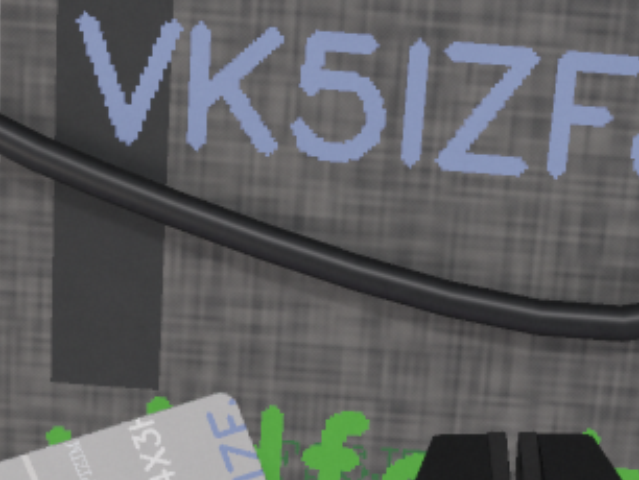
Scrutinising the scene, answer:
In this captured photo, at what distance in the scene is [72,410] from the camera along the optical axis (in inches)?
9.73

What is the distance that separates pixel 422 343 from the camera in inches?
9.46

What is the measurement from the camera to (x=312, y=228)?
0.237m

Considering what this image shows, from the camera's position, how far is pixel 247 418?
245 millimetres

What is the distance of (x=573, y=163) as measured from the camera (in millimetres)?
231

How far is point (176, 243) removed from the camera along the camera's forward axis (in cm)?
23.9
